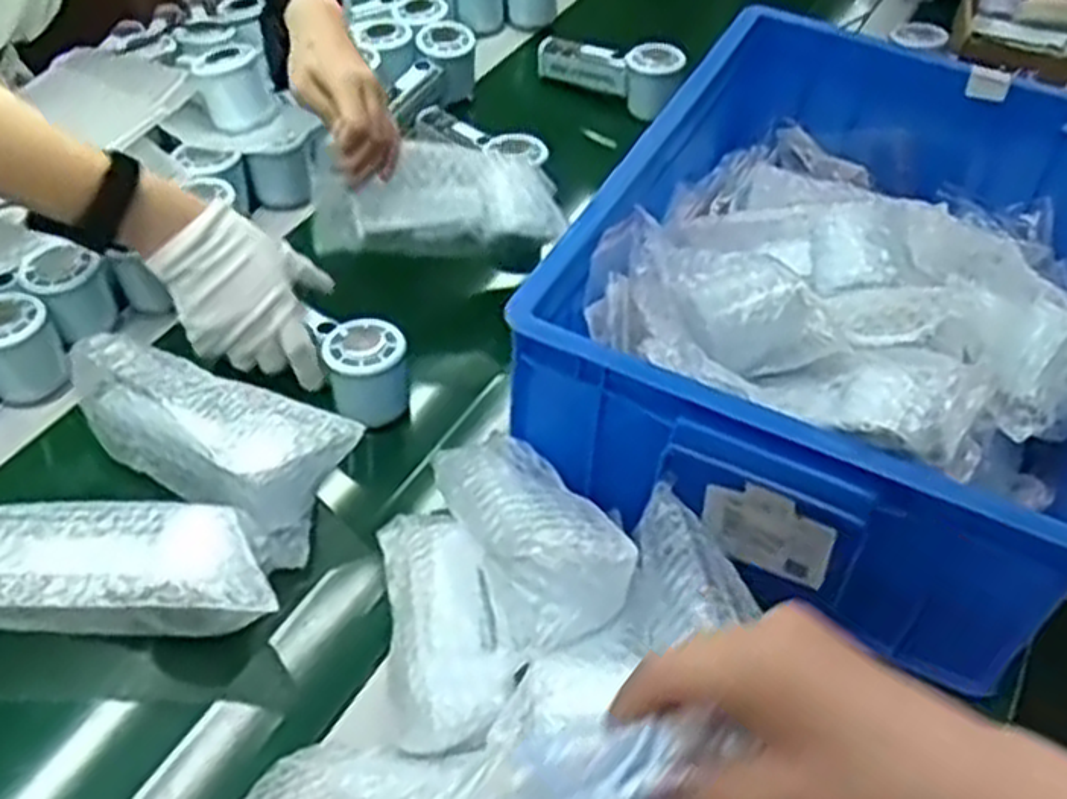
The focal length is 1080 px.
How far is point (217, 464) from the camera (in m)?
0.676
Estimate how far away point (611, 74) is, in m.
1.083
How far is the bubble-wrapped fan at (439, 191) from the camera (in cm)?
83.6
